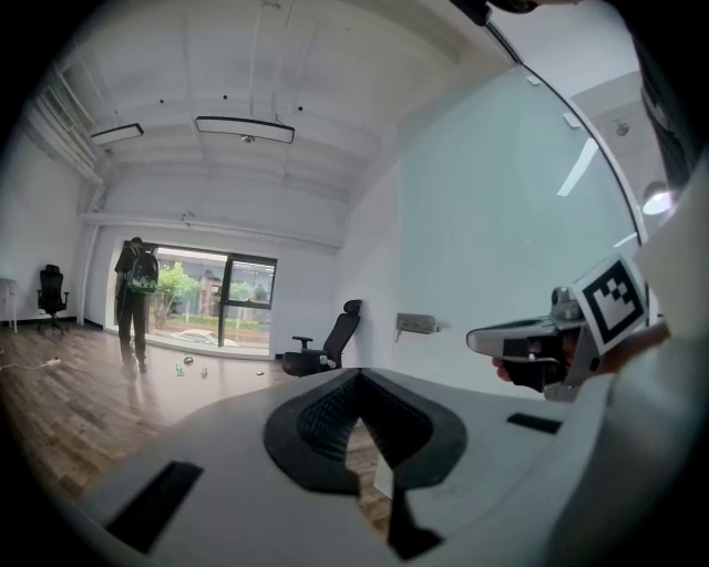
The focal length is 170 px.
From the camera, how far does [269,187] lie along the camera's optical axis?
261.4 cm

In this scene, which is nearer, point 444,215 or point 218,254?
point 444,215

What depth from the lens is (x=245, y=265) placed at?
271.3 cm

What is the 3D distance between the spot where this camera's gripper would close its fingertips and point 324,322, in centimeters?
294.5

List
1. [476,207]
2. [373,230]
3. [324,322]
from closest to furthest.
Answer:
[476,207]
[373,230]
[324,322]

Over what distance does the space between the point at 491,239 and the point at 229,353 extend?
11.311 feet

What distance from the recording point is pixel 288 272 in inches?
110.01

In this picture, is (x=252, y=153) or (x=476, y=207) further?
(x=252, y=153)

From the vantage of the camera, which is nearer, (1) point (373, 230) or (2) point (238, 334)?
(1) point (373, 230)

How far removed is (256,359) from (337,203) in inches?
128.45

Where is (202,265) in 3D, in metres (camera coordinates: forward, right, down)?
(2.408, -2.818, -0.347)

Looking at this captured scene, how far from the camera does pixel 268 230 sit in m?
2.387

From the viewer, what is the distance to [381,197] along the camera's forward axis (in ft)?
5.622

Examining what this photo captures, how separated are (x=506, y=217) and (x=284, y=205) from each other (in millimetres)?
3142

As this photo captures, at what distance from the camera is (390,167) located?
1570 mm

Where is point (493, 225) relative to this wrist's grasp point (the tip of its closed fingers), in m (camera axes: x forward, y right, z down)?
(0.353, 0.465, -0.257)

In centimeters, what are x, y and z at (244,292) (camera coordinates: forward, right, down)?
(268.7, -202.2, 15.9)

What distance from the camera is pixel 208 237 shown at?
2.367 metres

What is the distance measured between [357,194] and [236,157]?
7.419 ft

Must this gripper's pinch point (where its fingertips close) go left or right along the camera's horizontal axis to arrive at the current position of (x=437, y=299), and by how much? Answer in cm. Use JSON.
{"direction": "right", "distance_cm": 30.9}

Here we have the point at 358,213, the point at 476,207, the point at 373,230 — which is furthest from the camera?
the point at 358,213

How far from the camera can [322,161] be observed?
7.768 feet

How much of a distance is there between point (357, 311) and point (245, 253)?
229.6cm

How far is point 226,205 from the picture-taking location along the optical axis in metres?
2.294

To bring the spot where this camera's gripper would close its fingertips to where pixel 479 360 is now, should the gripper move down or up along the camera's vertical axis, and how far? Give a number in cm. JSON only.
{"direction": "down", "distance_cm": 19.9}

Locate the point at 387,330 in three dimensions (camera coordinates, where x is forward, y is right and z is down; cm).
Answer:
(137.0, 26.1, 39.4)

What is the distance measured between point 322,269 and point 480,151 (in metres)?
2.776
